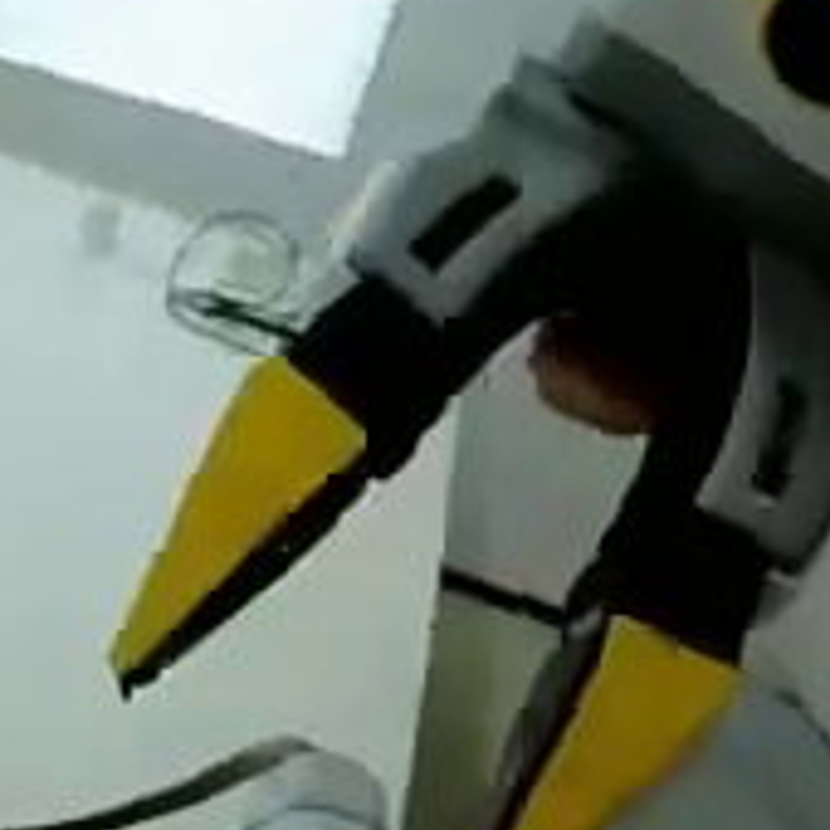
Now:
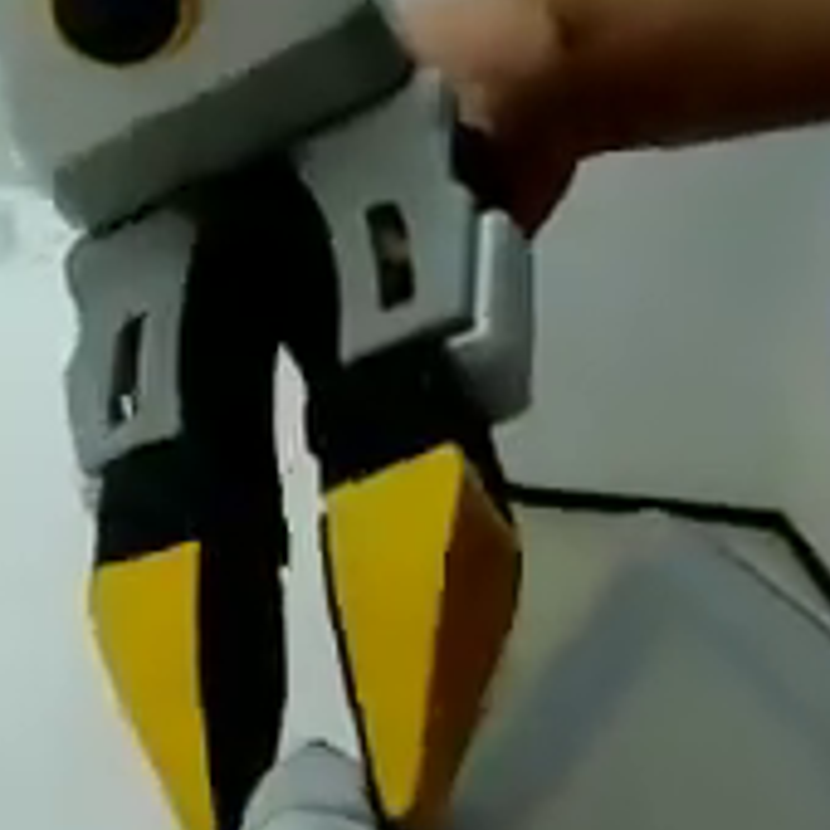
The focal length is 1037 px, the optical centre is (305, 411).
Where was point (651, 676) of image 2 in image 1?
[673, 789]
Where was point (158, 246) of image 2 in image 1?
moved
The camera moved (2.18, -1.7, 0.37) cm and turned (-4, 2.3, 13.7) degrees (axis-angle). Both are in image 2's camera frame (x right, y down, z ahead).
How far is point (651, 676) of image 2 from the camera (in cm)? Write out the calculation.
In image 1: (673, 789)
Lens distortion: too large to triangulate
Depth: about 37.1 cm
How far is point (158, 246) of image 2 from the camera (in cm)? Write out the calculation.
In image 1: it moved, so can't triangulate
Depth: about 19.7 cm
